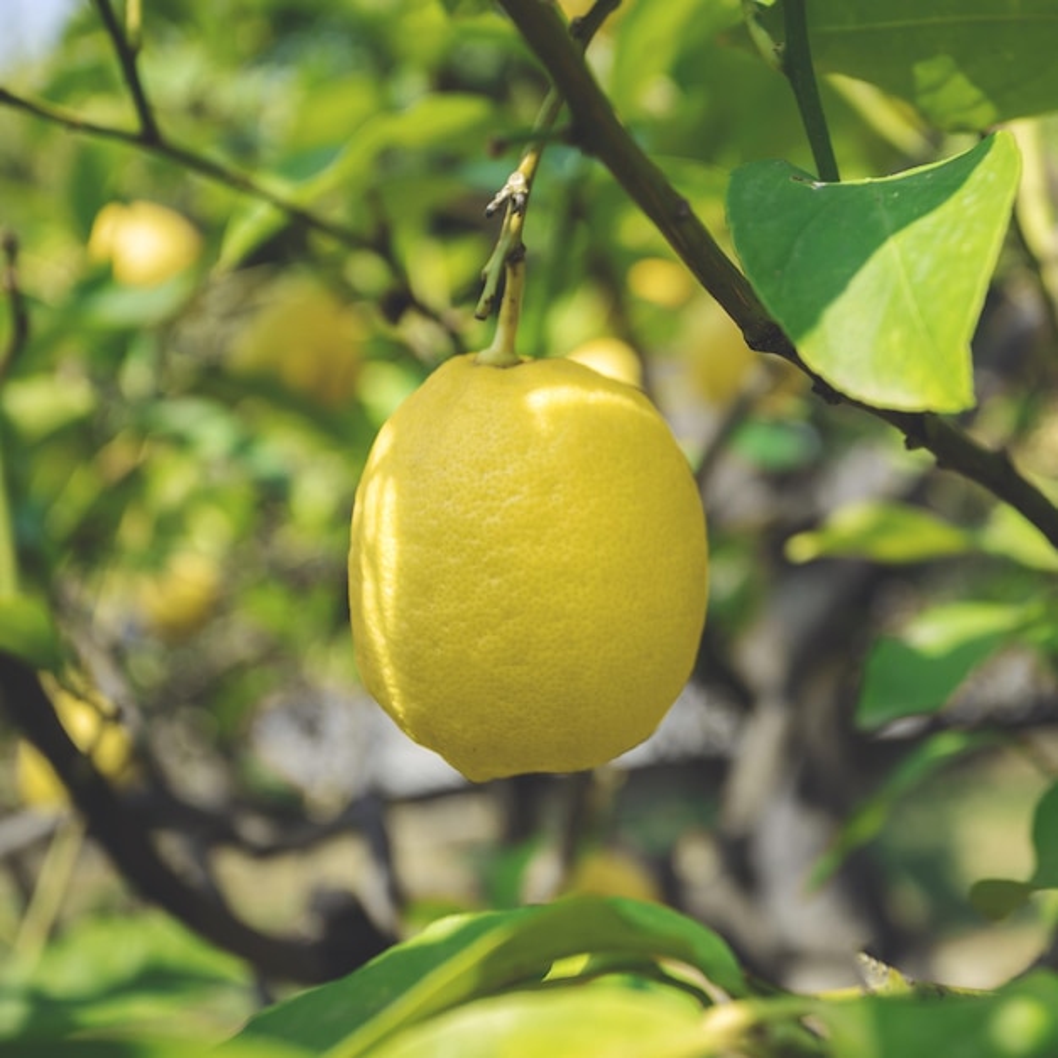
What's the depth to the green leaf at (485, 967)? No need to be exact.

around 33 cm

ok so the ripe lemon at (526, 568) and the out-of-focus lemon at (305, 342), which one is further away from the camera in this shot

the out-of-focus lemon

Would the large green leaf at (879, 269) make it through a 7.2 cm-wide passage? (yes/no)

yes

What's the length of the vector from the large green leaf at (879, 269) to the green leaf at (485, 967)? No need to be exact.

around 14 cm

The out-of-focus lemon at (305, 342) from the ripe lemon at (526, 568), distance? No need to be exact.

around 57 cm

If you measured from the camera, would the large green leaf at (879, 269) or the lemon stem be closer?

the large green leaf

